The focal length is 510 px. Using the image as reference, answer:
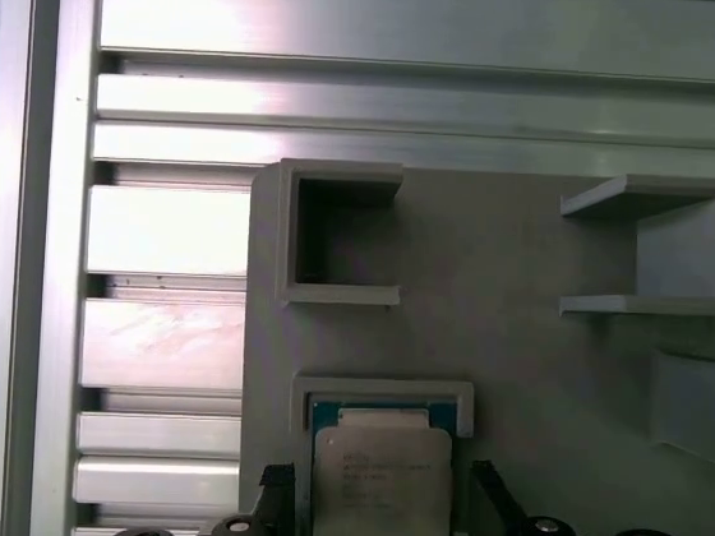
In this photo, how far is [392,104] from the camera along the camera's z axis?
18.5 cm

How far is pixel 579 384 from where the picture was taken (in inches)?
6.90

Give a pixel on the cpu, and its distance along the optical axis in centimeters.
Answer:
(379, 486), 15.6 centimeters

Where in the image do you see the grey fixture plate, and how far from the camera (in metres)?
[545, 354], 0.175 metres

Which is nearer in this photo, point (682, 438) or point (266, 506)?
point (266, 506)

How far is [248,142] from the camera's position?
0.599 ft

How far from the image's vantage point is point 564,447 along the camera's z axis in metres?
0.174

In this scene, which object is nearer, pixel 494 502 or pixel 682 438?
pixel 494 502

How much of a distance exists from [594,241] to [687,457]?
0.083 metres

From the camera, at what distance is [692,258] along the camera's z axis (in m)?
0.151

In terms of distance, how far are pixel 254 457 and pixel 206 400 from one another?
0.094 ft

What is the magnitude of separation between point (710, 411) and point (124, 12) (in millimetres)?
236

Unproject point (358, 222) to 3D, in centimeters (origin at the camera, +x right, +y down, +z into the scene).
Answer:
(0.0, -1.5, 17.5)

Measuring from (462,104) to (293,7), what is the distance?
71 mm

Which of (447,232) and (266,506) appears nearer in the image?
(266,506)

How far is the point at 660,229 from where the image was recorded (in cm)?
16.5

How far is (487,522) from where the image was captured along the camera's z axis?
12.5 cm

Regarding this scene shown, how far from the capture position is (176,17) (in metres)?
0.183

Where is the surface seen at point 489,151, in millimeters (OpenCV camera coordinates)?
(48, -42, 186)
